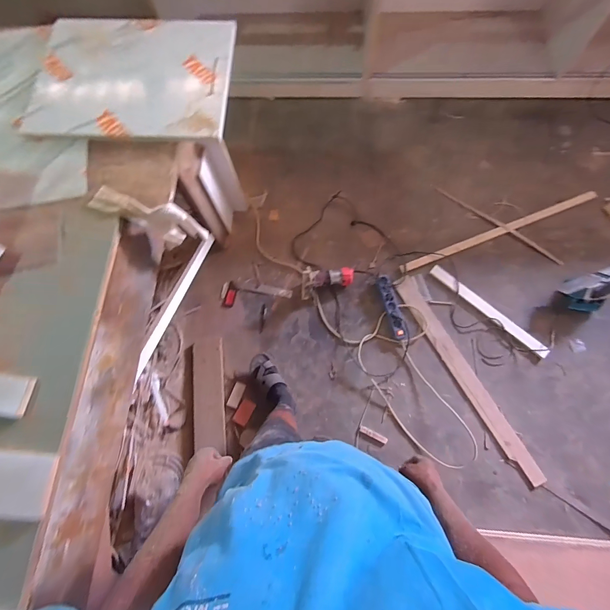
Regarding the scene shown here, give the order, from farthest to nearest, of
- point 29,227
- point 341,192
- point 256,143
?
point 256,143, point 341,192, point 29,227

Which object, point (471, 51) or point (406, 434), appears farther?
point (471, 51)

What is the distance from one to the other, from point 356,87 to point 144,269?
182.4cm

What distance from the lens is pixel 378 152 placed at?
176.5 centimetres

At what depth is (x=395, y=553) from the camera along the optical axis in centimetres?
27.3

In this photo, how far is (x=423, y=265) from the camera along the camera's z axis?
1.603 metres

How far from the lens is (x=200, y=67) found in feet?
2.897

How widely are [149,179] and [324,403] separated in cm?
110.6

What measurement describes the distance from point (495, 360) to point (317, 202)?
114.8 cm

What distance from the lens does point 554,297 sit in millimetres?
1518

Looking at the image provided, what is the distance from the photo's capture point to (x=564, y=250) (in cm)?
161.1

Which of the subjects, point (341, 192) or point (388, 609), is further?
point (341, 192)

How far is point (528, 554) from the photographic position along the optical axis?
3.974 ft

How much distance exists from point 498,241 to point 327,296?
882mm

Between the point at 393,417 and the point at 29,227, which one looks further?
the point at 393,417

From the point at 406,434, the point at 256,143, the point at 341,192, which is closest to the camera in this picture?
the point at 406,434

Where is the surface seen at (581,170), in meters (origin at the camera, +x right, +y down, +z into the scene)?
(1.487, -0.721, 1.757)

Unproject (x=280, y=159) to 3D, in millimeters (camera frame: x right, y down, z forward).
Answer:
(-137, -822, 1855)

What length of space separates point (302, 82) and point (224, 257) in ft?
4.371

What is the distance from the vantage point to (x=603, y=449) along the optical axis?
1.387 meters

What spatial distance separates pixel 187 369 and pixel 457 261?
4.592 ft

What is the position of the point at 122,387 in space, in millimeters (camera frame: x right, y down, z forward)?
(-470, 213, 843)

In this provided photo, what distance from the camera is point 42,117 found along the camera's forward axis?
0.898 metres
